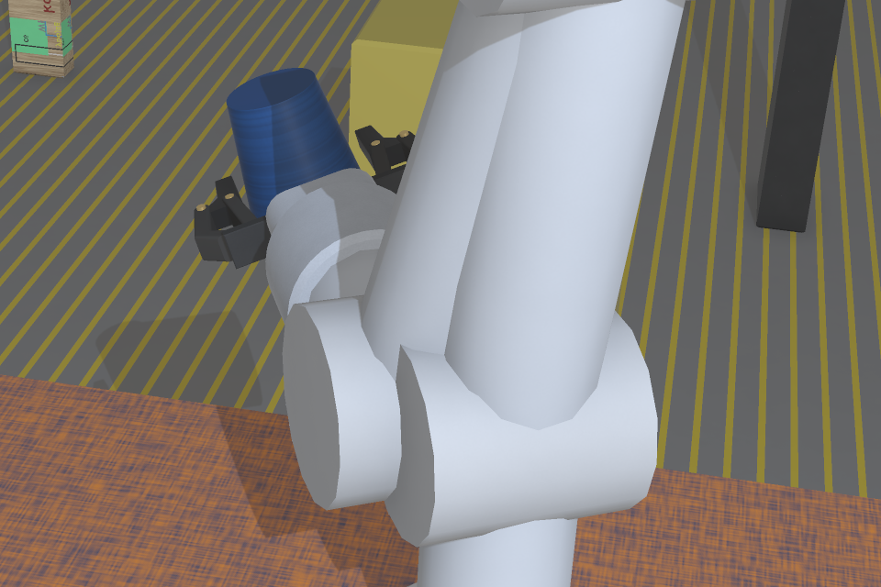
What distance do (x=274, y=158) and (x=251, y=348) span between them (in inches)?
53.30

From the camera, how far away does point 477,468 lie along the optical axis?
23.30 inches

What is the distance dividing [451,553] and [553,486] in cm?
5.5

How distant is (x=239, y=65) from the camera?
3.032 meters

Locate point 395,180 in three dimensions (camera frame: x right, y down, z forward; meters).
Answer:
(-0.021, -0.054, 0.816)

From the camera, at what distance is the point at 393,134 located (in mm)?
1592

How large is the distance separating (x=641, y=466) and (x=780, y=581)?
8.06 inches

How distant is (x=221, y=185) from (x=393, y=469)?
28.6 centimetres

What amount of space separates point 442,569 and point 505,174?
0.177 meters

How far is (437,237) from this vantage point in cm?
56.9

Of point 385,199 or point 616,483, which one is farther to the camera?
point 385,199

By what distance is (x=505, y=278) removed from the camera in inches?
22.01

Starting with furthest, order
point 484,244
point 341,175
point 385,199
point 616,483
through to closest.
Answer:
point 341,175, point 385,199, point 616,483, point 484,244

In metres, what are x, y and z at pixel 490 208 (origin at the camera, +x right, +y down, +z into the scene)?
(0.016, -0.027, 0.548)

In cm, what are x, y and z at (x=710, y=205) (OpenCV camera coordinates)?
(41.4, -13.4, 263.1)

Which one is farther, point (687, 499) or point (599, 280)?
point (687, 499)

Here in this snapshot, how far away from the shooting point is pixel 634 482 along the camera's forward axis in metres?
0.620

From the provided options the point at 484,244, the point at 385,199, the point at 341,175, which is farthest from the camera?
the point at 341,175

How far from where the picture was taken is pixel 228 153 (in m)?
2.707

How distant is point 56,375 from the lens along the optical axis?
6.935ft

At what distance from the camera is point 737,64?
3161 mm

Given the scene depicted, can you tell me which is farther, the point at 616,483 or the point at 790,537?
the point at 790,537

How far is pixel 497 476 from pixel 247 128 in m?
0.318
